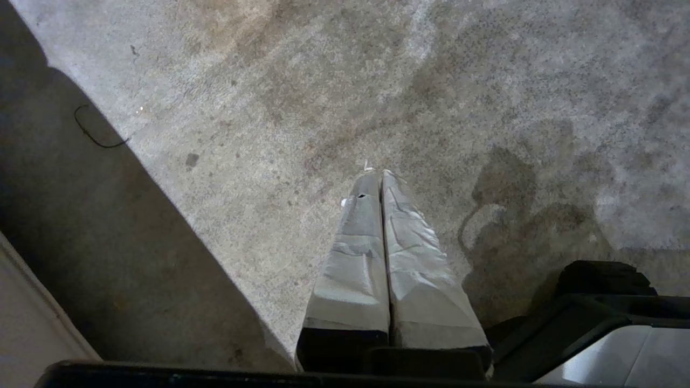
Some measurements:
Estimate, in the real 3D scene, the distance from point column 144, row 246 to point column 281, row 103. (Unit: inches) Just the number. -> 12.8
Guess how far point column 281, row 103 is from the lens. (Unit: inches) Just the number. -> 21.5
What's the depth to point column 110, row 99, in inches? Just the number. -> 21.9
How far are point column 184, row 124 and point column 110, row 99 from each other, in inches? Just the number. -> 5.1
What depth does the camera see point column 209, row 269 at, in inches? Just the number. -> 22.4
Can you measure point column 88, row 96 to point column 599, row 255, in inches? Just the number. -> 33.6
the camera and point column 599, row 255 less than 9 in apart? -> No
